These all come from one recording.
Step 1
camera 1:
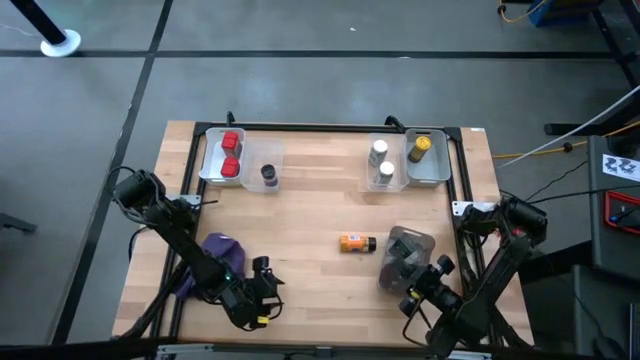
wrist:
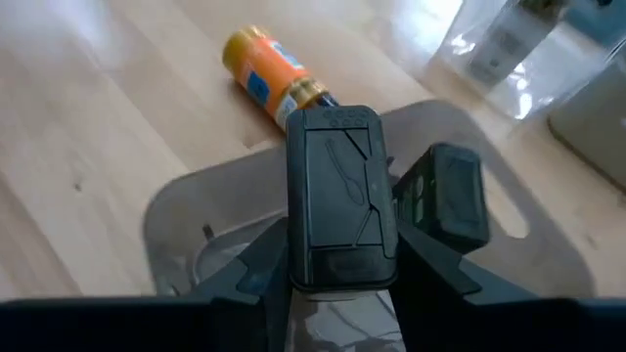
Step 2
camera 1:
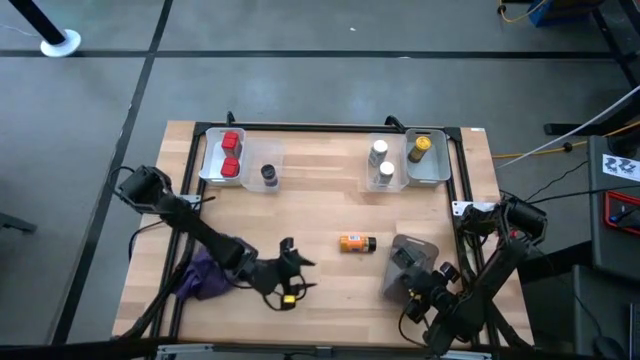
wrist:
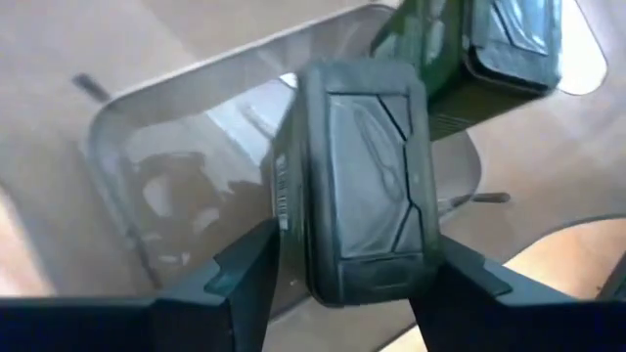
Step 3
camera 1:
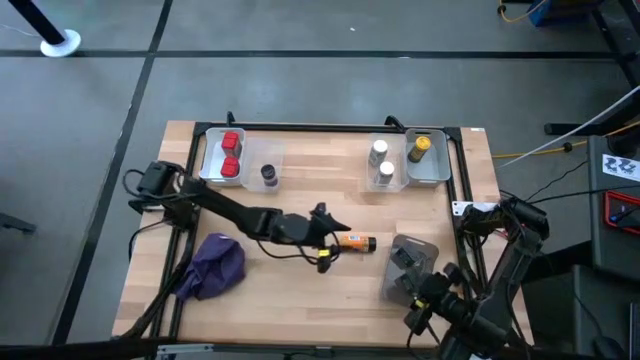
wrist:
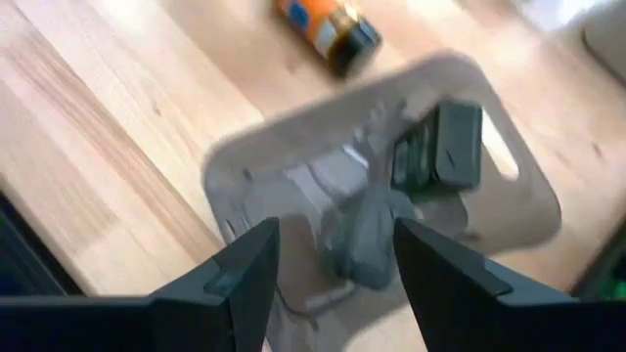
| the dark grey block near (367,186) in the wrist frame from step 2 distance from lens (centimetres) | 7.0 |
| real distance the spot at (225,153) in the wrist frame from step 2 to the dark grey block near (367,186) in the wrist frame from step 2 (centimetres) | 10.2 |
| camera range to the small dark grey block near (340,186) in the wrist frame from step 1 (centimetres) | 9.0 |
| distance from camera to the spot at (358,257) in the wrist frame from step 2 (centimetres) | 6.8 |
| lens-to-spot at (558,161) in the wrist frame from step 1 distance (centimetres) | 31.9 |
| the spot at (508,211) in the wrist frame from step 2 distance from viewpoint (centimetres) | 18.6 |
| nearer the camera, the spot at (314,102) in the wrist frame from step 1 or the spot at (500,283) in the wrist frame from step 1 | spot at (500,283) in the wrist frame from step 1 |
